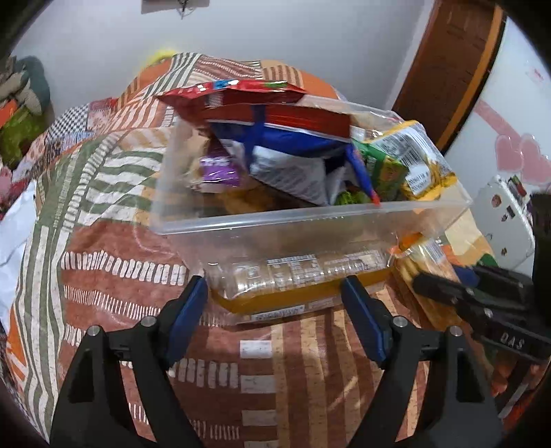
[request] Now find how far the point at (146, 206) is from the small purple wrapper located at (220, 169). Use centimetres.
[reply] 9.4
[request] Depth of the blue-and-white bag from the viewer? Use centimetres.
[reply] 8.8
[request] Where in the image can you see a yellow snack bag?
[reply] (417, 159)
